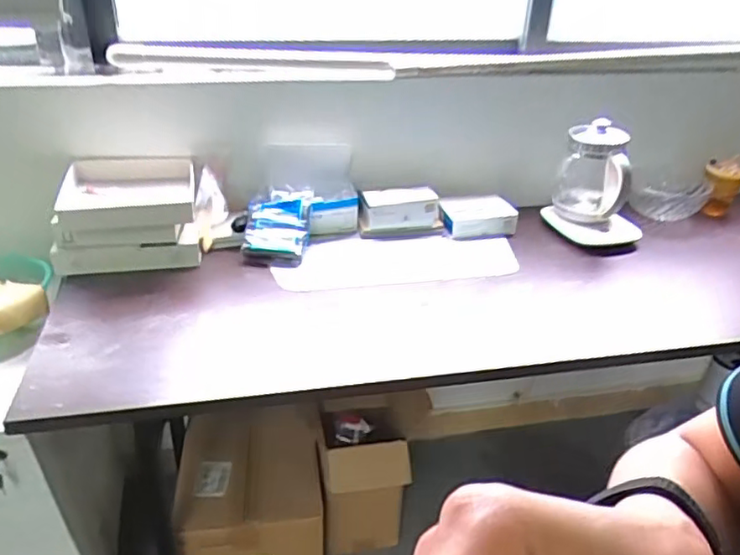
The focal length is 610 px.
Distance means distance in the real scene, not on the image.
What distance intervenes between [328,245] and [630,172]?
657 mm

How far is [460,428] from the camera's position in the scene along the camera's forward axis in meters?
1.759

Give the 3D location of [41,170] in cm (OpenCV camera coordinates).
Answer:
(-74.3, -24.2, 137.6)

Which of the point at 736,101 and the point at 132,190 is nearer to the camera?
the point at 132,190

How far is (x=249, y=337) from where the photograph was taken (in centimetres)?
105.6

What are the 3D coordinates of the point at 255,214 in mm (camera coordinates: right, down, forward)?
(-230, -127, 1219)

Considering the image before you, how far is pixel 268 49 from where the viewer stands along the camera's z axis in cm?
119.3

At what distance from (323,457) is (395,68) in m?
0.822

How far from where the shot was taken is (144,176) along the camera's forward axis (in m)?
1.221

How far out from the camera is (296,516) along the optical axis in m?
1.245

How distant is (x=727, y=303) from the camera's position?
1.327 metres

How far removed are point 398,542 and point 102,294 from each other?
0.887m

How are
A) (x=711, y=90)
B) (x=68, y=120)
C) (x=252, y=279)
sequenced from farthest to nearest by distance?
(x=711, y=90) → (x=68, y=120) → (x=252, y=279)

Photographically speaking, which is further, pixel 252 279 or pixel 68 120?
pixel 68 120

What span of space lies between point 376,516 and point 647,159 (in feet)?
3.228

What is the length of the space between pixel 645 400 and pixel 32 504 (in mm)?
1624

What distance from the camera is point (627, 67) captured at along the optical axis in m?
1.250

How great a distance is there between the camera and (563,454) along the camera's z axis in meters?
1.737

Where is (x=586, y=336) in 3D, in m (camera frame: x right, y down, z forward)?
(0.445, 0.122, 1.252)

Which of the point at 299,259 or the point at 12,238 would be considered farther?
the point at 12,238

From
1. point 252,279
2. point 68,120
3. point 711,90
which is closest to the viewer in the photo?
point 252,279

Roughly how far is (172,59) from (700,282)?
3.868 feet

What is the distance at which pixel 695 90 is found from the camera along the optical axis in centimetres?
134.4
